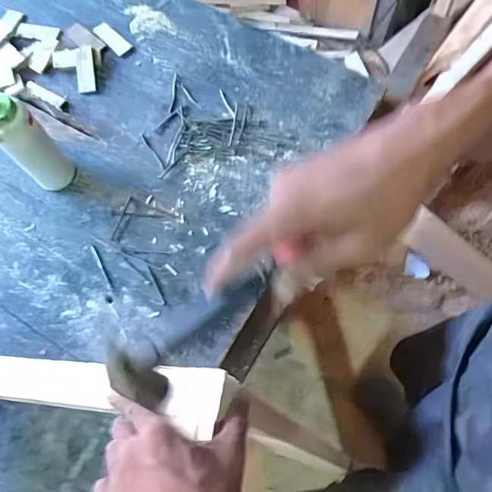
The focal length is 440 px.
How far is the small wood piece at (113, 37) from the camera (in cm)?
72.4
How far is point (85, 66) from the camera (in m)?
0.689
